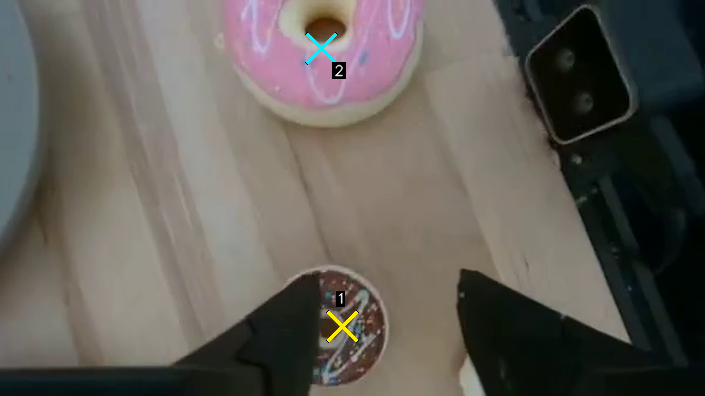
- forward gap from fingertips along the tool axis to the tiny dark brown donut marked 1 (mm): 32
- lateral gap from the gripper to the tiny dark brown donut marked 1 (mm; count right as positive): -14
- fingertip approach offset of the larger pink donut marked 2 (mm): 68
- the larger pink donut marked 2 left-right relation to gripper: left
